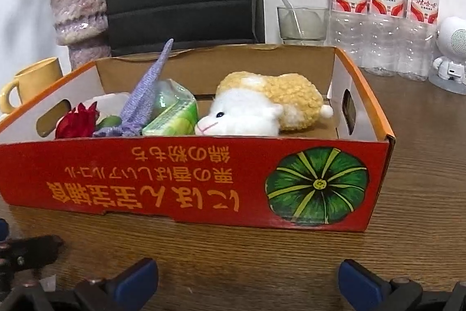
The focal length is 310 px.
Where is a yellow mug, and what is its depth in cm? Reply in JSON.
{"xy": [33, 80], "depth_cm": 40.8}
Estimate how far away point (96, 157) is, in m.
0.177
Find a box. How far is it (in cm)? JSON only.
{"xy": [318, 178], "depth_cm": 16.7}
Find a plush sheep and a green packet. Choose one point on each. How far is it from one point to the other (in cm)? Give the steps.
Plush sheep: at (302, 102), depth ≈ 26.9 cm
Green packet: at (178, 119), depth ≈ 22.8 cm
Difference across the image ≈ 10.6 cm
Depth difference = 26.9 - 22.8 = 4.1 cm
Distance = √(difference across the image² + depth difference²) = √(10.6² + 4.1²) = 11.4 cm
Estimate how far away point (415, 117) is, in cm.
33.6
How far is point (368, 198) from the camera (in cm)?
17.3
